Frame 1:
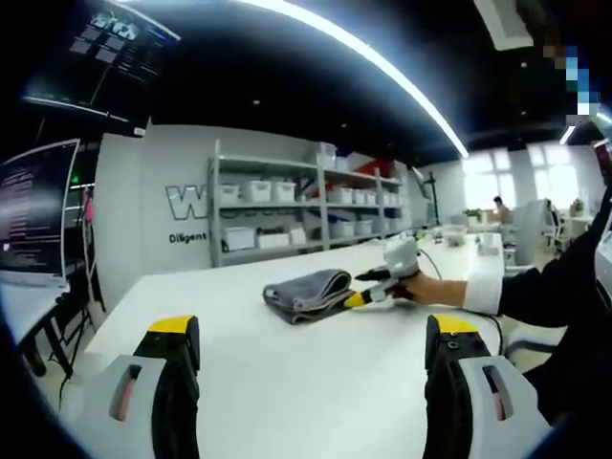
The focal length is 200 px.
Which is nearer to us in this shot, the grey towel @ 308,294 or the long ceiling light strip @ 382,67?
Of the grey towel @ 308,294 and the long ceiling light strip @ 382,67, the lower depth value goes to the grey towel.

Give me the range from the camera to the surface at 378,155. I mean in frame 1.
The depth at the surface at 378,155 is 4.81 m.

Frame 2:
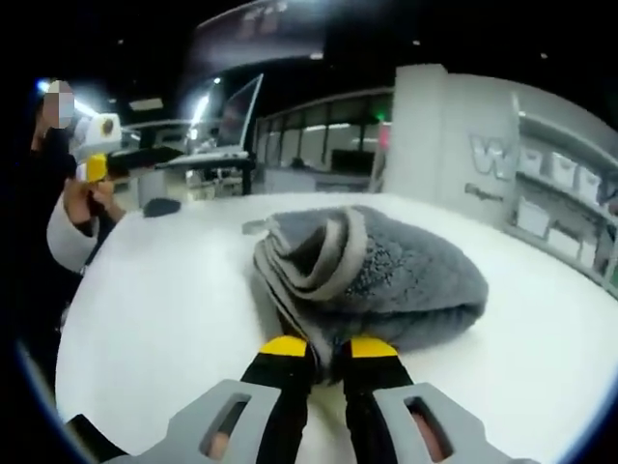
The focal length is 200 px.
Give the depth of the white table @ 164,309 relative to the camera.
The distance from the camera to the white table @ 164,309 comes out to 0.13 m.

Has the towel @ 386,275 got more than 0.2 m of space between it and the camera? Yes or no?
No

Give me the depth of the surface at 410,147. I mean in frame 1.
Along the camera's viewing axis, the surface at 410,147 is 4.38 m out.

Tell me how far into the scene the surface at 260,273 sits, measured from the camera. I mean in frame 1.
The surface at 260,273 has a depth from the camera of 0.89 m.

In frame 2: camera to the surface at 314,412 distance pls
Seen from the camera, the surface at 314,412 lies at a depth of 0.08 m.

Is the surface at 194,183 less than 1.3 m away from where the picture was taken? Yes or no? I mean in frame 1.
No

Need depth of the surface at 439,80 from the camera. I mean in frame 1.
Relative to the camera, the surface at 439,80 sits at a depth of 1.91 m.

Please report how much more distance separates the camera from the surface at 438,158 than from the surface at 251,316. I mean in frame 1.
Behind the surface at 251,316, at a greater camera distance, sits the surface at 438,158, by 4.51 m.

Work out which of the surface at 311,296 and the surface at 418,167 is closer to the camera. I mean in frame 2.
Between the surface at 311,296 and the surface at 418,167, the one closer to the camera is the surface at 311,296.

